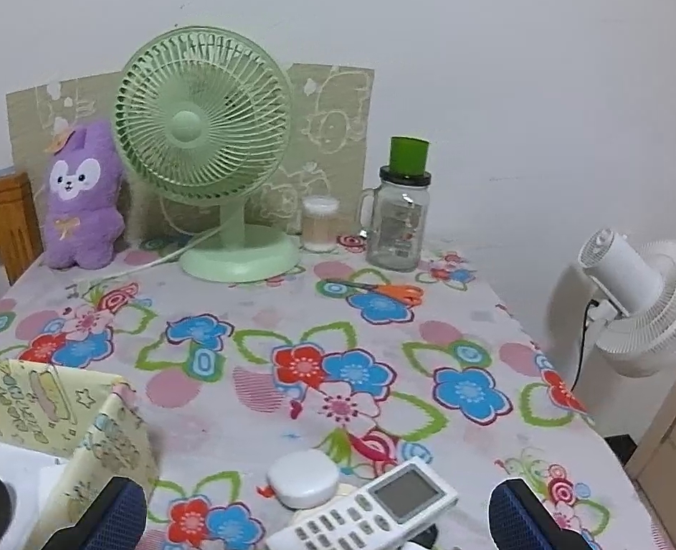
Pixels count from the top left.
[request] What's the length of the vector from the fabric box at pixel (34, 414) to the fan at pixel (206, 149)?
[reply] 12.4 in.
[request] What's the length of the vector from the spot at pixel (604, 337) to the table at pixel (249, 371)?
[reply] 26.6 in.
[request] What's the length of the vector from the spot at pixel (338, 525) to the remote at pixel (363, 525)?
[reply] 0.6 in.
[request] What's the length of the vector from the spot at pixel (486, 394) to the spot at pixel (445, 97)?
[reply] 19.3 in.
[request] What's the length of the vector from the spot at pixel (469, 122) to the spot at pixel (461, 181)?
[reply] 4.2 in.
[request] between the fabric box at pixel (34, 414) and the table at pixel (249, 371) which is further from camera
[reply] The table.
